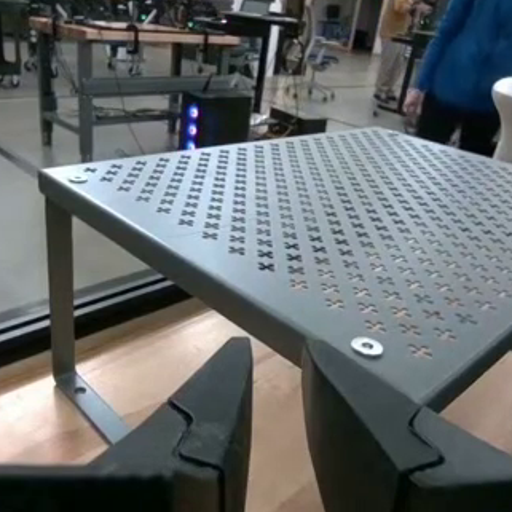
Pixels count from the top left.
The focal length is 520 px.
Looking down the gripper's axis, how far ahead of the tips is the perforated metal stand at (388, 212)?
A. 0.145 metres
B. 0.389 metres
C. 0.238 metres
A
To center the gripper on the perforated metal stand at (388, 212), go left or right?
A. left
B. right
B
